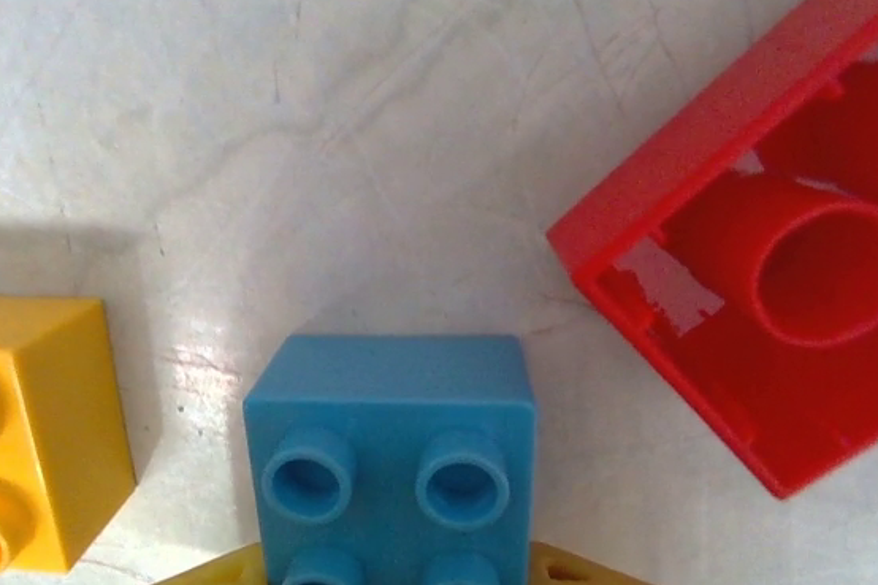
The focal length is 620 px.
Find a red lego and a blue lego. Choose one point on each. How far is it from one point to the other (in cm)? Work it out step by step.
Red lego: pixel (737, 248), depth ≈ 5.5 cm
Blue lego: pixel (392, 443), depth ≈ 6.7 cm
Offset across the image ≈ 3.6 cm
Depth offset = 6.7 - 5.5 = 1.2 cm
Distance = sqrt(offset across the image^2 + depth offset^2) = sqrt(3.6^2 + 1.2^2) = 3.8 cm
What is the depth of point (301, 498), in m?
0.067
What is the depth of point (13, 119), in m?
0.078
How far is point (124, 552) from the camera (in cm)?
10.3
